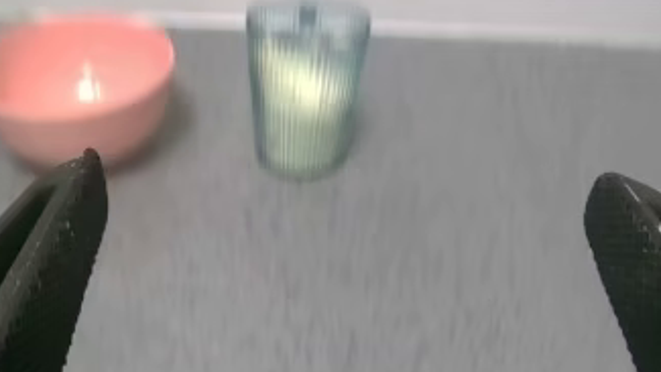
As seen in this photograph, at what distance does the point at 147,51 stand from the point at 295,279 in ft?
0.727

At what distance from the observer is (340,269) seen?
0.416 meters

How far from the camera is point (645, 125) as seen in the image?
58.4 cm

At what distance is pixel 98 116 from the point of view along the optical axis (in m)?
0.409

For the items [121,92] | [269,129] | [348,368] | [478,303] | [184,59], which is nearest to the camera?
[348,368]

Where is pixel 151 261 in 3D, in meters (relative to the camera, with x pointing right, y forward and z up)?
(-0.113, 0.410, -0.048)

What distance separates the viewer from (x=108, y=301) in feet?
1.246

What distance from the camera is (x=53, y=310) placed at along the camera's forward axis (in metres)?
0.092

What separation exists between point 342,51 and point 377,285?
153mm

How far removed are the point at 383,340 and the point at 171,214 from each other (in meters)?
0.171

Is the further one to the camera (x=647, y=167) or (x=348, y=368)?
(x=647, y=167)

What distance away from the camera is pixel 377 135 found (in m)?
0.543

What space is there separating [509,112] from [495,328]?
0.253m

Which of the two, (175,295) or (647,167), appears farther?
(647,167)

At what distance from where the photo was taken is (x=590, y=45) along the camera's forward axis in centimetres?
69.7

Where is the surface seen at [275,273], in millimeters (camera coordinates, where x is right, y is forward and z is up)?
(-35, 410, -55)

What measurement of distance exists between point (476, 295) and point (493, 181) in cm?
12.2

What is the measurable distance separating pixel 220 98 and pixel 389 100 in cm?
14.7

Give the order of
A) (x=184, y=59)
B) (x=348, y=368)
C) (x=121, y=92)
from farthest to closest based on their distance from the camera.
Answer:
(x=184, y=59) > (x=121, y=92) > (x=348, y=368)

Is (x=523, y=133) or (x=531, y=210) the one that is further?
(x=523, y=133)

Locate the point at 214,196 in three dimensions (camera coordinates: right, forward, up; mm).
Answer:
(-83, 466, -8)

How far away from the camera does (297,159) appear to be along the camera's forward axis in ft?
1.566

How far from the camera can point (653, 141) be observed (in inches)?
22.20
